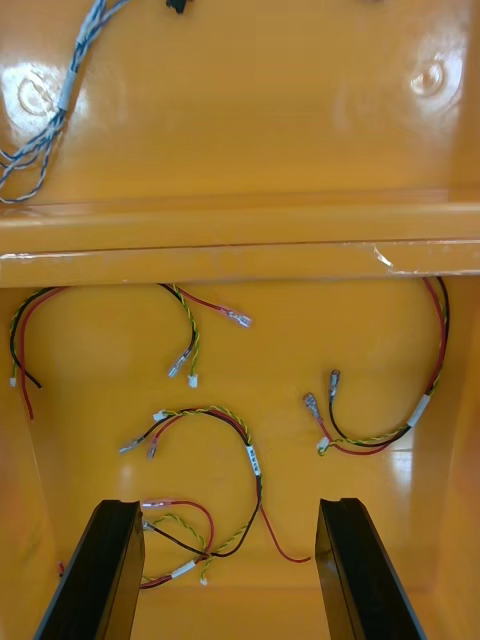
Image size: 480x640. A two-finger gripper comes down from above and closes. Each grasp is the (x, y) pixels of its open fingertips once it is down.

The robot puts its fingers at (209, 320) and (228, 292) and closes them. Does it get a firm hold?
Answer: Yes

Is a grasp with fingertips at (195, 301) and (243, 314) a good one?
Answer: No

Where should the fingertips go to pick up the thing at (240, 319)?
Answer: [[206, 324], [226, 287]]

